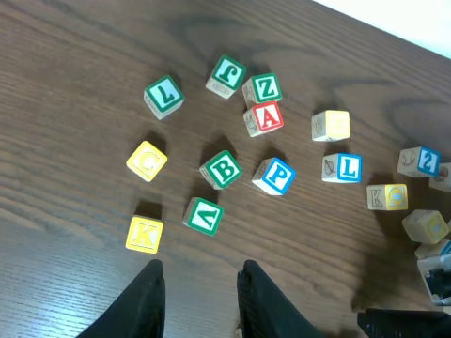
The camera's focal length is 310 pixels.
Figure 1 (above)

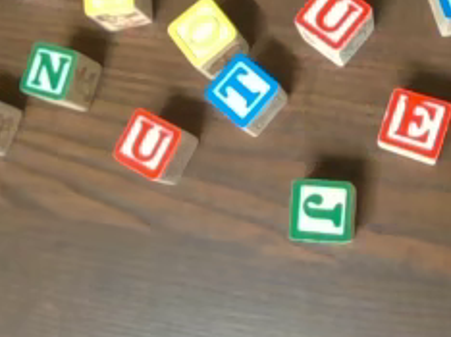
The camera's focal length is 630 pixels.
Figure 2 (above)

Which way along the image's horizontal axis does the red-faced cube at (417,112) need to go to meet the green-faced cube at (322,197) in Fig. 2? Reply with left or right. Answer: Left.
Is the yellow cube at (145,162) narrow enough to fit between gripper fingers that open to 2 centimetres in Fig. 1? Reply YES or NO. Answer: NO.
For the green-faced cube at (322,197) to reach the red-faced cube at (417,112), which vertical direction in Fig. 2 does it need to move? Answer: Up.
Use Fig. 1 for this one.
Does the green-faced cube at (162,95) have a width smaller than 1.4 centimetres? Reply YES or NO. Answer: NO.
